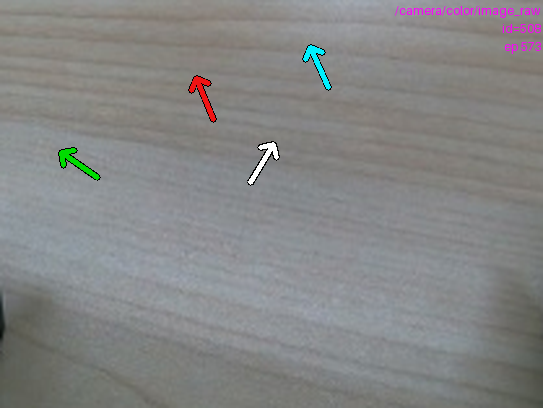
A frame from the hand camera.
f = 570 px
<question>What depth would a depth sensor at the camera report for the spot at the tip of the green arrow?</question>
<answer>10.9 centimetres.</answer>
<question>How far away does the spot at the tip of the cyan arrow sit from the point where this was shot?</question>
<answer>12.4 centimetres.</answer>
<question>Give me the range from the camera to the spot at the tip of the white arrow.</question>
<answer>11.3 centimetres.</answer>
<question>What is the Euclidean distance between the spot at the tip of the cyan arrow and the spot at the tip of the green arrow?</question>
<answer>5.8 centimetres.</answer>
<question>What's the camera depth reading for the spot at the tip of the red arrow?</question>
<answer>11.9 centimetres.</answer>
